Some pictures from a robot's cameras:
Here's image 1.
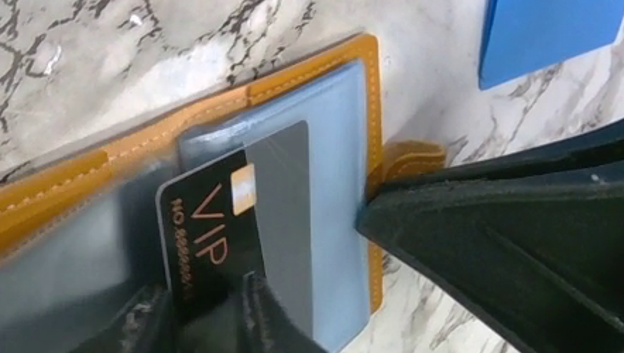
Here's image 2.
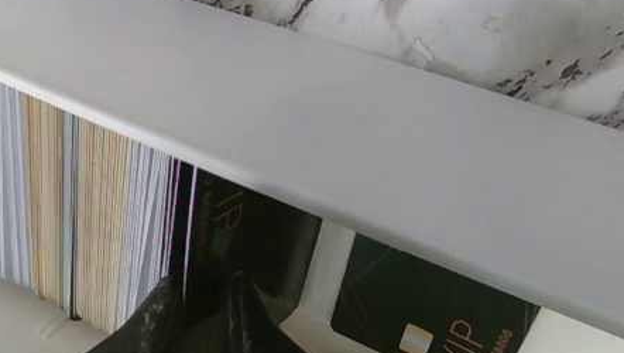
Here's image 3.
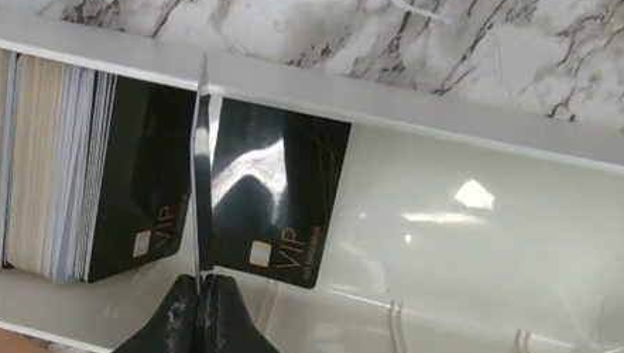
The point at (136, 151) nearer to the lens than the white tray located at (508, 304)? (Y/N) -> Y
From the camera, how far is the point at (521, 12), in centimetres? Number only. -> 24.0
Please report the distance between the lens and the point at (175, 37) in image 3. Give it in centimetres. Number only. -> 25.0
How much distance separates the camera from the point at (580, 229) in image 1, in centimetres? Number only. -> 17.6
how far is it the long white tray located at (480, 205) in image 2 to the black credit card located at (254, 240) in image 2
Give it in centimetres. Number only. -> 6.4
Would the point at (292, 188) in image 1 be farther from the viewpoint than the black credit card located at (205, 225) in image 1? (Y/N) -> Y
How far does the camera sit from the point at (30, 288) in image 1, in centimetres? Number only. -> 11.8
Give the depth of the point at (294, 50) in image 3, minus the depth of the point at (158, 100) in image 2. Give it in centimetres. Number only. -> 13.6
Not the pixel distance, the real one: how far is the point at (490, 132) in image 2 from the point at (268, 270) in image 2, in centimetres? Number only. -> 6.8
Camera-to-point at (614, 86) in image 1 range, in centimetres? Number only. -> 41.6
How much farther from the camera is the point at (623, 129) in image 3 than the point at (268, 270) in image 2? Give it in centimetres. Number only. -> 8.4
